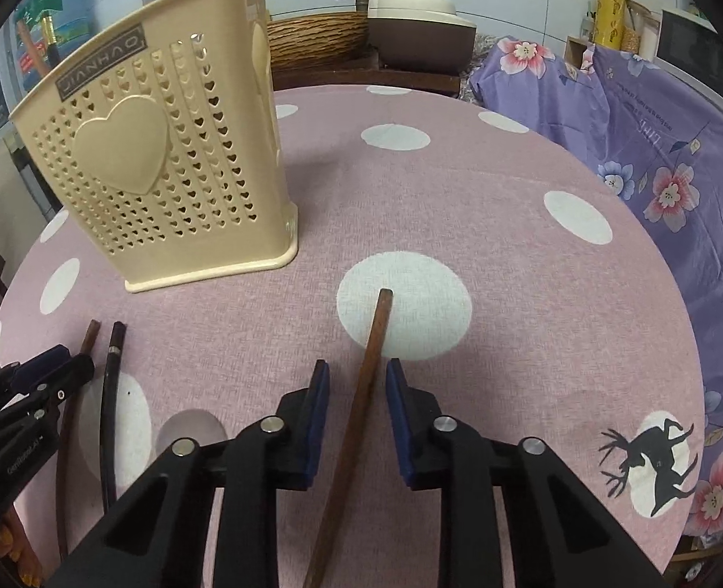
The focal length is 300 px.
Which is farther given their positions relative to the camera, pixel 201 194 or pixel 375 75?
pixel 375 75

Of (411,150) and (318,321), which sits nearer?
(318,321)

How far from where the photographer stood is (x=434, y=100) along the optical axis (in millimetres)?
354

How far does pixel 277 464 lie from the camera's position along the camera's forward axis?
0.065 metres

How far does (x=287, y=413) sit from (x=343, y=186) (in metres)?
0.179

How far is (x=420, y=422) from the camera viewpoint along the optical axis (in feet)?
0.262

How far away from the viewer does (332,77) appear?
1.685 feet

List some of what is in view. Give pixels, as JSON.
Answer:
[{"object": "purple floral cloth", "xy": [646, 141]}, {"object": "brown rice cooker", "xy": [419, 30]}]

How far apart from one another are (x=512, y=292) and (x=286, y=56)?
2.315 ft

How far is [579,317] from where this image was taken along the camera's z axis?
0.142 metres

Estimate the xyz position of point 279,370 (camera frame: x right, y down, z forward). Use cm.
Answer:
(-3.9, 3.6, 13.2)

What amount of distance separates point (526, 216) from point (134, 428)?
289 millimetres

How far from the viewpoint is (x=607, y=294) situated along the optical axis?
0.150m

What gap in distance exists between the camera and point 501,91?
46.0 cm

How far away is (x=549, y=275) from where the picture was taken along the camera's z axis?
0.161 meters

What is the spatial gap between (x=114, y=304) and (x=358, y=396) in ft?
0.600

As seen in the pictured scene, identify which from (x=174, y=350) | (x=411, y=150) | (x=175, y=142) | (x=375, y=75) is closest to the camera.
(x=175, y=142)

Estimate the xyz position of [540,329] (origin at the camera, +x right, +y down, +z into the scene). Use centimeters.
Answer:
(9.7, 1.9, 13.9)
